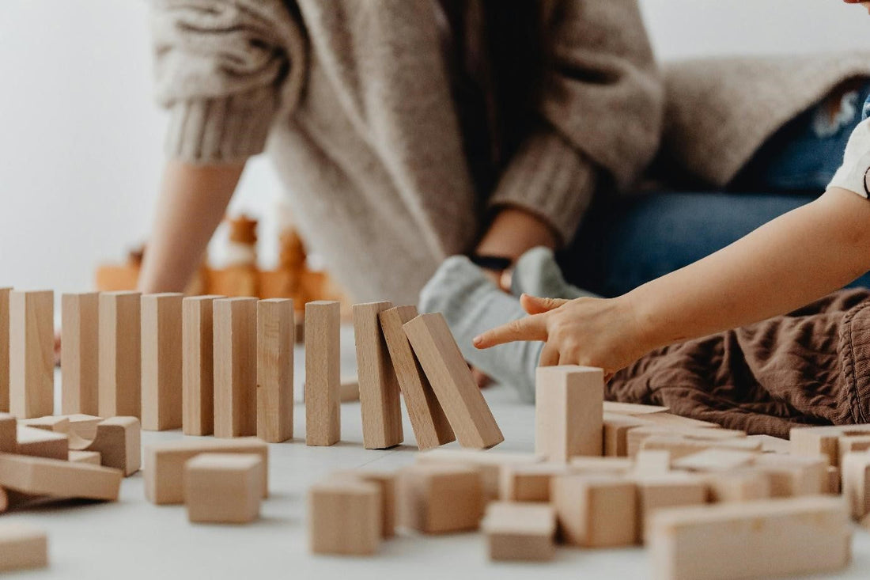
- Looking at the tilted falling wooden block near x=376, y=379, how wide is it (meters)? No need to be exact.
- 0.03 metres
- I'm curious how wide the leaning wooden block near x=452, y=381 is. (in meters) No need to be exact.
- 0.03 metres
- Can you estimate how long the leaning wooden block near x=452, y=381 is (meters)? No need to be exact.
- 0.12 metres
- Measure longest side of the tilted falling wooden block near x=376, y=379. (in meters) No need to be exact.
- 0.12 metres
